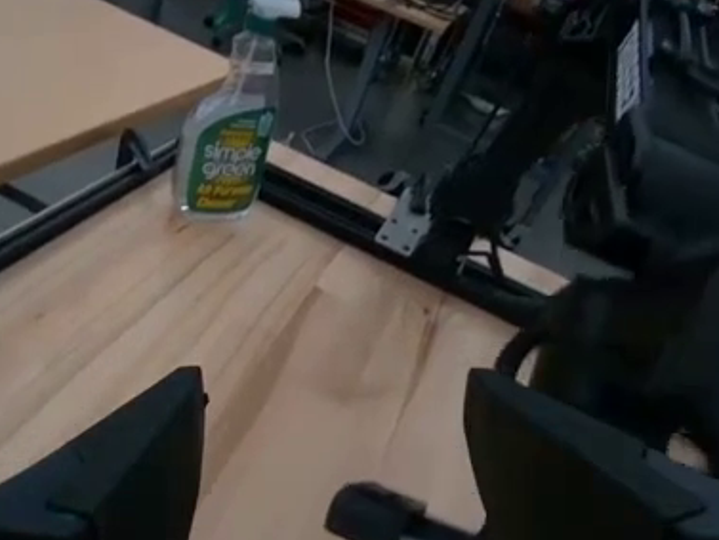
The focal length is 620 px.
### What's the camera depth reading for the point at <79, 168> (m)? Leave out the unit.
0.701

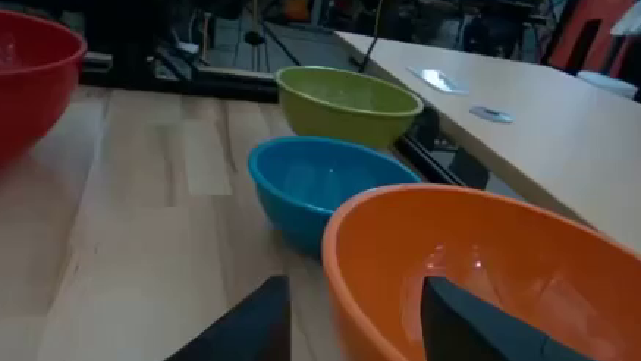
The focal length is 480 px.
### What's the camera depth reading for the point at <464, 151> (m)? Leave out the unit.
0.718

